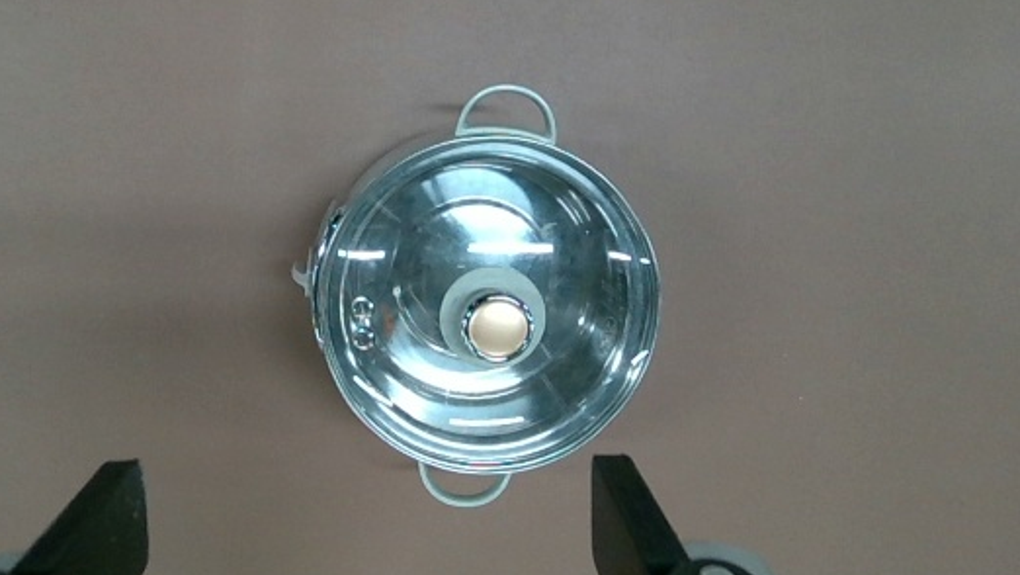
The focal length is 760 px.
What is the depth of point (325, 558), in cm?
67.3
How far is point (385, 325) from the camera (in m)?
0.590
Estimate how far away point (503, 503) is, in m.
0.674
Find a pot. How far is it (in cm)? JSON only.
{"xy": [487, 309], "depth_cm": 47.8}
